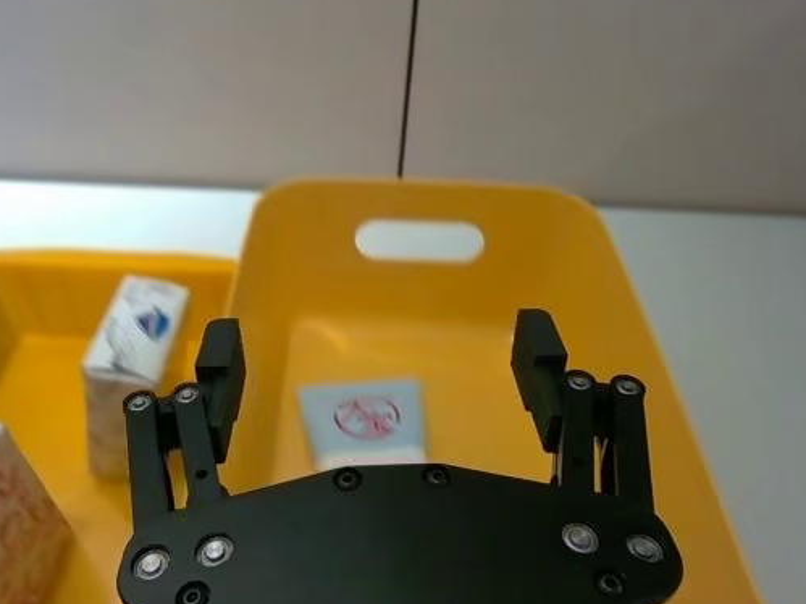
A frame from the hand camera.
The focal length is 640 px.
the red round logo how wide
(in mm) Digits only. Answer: 39
